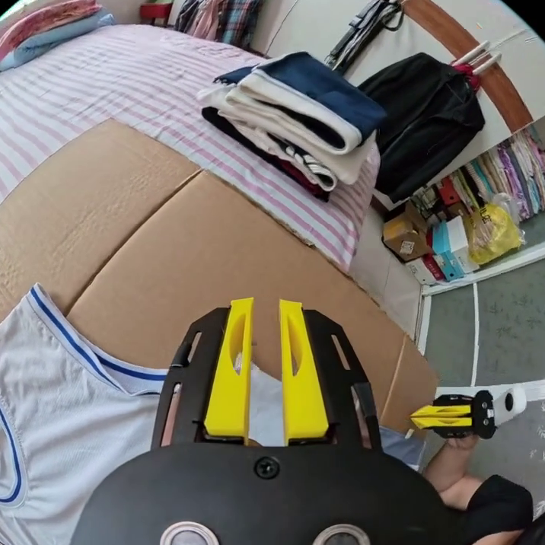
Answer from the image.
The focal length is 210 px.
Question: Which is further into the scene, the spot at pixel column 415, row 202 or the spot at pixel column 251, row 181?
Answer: The spot at pixel column 415, row 202

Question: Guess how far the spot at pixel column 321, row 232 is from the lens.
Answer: Approx. 480mm

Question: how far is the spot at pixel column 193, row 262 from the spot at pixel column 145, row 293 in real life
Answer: Approx. 86mm

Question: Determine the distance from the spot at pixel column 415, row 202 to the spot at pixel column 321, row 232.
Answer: Approx. 2070mm

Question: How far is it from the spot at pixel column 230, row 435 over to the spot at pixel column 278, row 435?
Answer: Approx. 286mm

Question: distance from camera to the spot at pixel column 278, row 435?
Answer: Approx. 264mm

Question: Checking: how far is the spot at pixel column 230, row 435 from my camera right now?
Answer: Approx. 54mm

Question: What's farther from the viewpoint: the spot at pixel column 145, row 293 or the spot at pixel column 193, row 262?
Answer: The spot at pixel column 193, row 262

